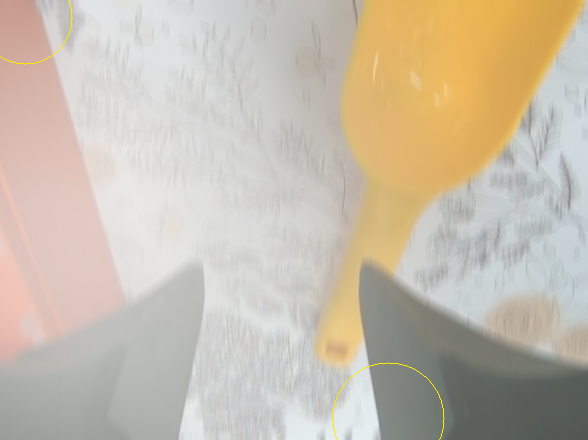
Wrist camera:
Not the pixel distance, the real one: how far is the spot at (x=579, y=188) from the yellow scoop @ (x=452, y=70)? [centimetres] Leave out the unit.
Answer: 9.8
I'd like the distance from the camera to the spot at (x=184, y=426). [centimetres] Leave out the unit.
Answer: 27.9
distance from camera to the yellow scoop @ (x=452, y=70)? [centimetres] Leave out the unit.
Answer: 15.3
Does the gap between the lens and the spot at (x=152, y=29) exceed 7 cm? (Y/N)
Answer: Y
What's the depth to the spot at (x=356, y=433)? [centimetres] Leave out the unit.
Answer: 28.1
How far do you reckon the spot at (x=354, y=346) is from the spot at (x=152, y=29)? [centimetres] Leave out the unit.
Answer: 16.8
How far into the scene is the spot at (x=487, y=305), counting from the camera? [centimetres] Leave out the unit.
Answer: 23.2
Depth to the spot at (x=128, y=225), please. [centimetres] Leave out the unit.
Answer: 21.1
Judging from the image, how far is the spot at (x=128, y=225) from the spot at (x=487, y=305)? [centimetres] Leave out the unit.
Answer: 19.0
